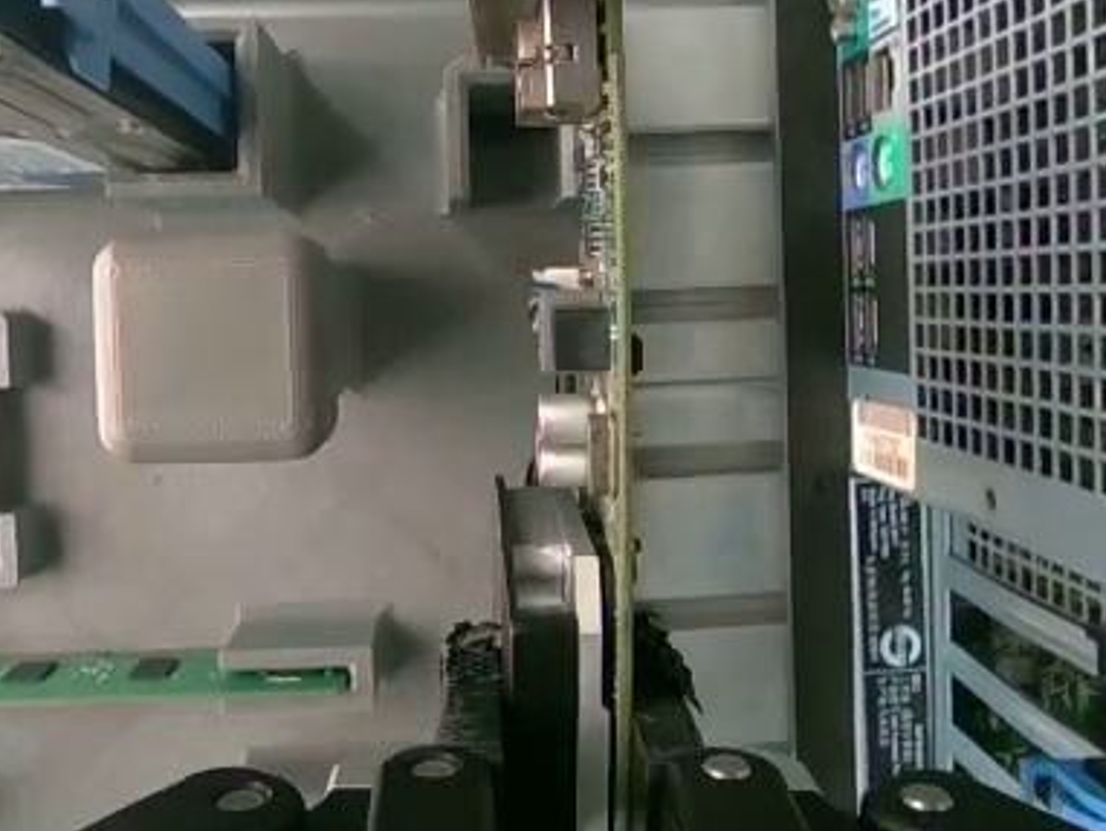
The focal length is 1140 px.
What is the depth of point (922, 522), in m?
0.278
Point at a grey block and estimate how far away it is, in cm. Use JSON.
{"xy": [224, 331], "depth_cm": 14.3}
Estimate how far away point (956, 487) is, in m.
0.218
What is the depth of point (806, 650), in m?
0.282
